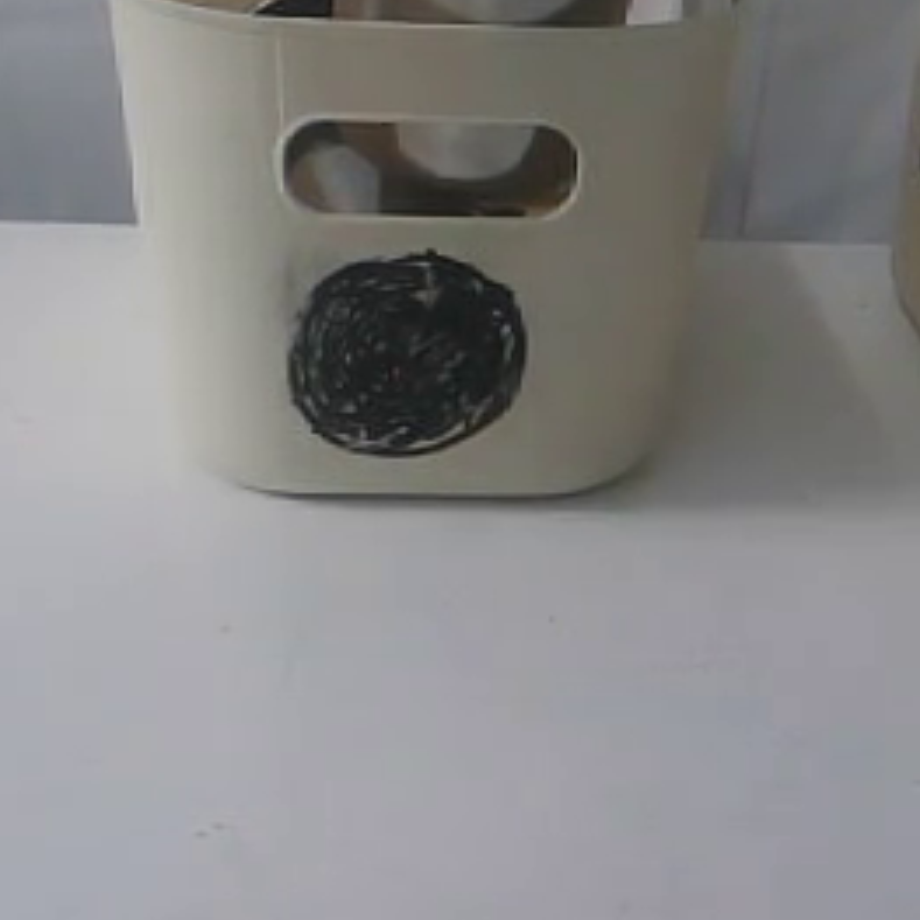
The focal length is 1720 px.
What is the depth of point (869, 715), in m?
0.441
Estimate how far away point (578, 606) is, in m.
0.478
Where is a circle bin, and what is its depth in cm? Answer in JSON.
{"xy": [362, 348], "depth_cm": 48.1}
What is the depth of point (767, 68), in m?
0.746
